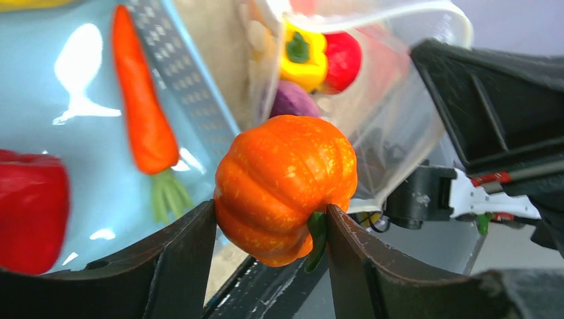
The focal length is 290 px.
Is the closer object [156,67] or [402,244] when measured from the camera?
[156,67]

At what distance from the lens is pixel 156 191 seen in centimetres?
26.9

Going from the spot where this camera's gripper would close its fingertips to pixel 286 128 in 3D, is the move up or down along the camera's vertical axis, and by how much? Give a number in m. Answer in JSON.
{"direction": "up", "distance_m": 0.039}

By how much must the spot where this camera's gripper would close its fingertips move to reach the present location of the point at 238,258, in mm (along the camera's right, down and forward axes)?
(-52, 97, 207)

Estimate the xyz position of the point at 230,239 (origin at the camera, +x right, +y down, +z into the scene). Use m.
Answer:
(-0.027, 0.038, 0.138)

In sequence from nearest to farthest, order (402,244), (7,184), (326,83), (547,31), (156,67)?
1. (7,184)
2. (156,67)
3. (326,83)
4. (547,31)
5. (402,244)

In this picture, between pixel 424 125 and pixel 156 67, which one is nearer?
pixel 424 125

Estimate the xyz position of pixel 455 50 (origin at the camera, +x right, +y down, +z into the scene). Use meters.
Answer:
(0.096, -0.063, 0.161)

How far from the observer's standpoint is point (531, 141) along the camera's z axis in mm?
163

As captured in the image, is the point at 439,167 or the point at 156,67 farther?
the point at 439,167

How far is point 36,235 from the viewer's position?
193mm

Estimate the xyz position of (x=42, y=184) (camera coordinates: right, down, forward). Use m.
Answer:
(-0.159, 0.015, 0.185)

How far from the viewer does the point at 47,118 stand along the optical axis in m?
0.232

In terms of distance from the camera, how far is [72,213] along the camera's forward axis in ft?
0.812

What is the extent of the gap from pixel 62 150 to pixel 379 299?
27.7 centimetres

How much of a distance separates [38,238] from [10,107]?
10.7 centimetres

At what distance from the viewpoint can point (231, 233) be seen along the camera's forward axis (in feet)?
0.443

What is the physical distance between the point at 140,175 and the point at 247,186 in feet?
0.652

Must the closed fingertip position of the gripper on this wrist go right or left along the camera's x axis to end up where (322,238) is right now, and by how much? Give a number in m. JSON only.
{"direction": "right", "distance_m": 0.024}

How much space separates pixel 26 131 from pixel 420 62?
294mm

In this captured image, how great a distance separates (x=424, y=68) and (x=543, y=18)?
0.402 meters

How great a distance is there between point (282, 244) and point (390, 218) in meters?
0.285

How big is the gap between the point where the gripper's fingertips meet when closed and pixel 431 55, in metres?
0.128

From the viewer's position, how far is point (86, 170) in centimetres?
25.1

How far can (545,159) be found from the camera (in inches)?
6.15

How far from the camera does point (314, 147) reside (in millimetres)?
128

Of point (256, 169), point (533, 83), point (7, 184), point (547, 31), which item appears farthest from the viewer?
point (547, 31)
